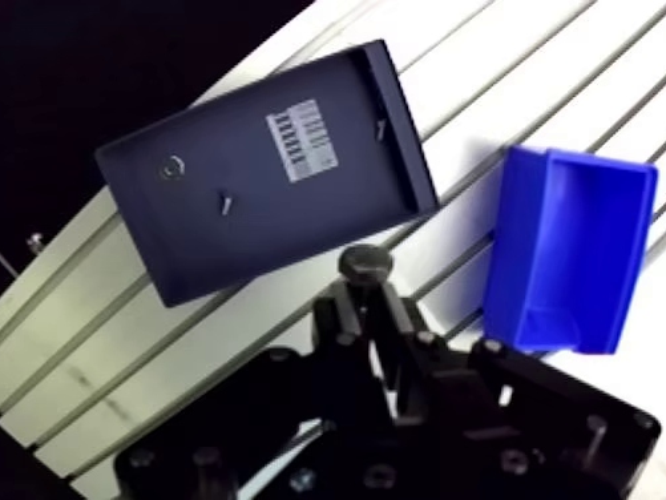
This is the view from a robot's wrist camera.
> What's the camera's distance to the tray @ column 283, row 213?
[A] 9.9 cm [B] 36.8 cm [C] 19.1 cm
[B] 36.8 cm
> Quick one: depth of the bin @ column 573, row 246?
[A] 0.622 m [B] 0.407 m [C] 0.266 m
[B] 0.407 m
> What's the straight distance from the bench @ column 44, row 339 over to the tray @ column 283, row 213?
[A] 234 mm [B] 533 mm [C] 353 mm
[A] 234 mm
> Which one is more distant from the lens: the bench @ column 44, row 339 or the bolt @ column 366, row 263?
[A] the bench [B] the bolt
[A] the bench
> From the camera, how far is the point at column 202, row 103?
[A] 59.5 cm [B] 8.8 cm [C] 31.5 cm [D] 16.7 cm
[C] 31.5 cm
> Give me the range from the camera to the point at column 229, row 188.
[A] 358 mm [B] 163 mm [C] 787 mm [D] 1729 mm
[A] 358 mm
